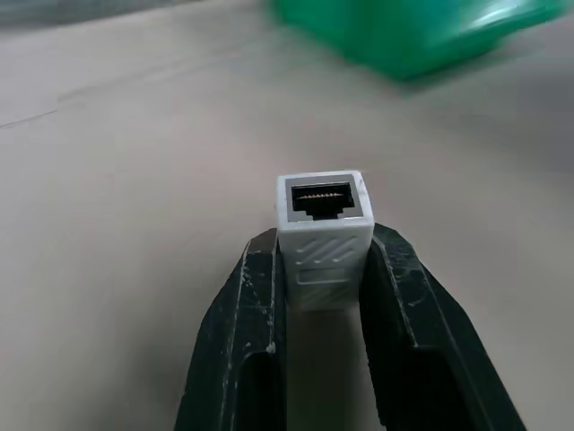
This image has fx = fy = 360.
- What is the longest measurement of the white coupler?
- 3.4 centimetres
- How wide do my fingers need to spread to hold the white coupler?
- 2.0 centimetres
- What distance separates the white coupler from the camera?
- 7.6 centimetres
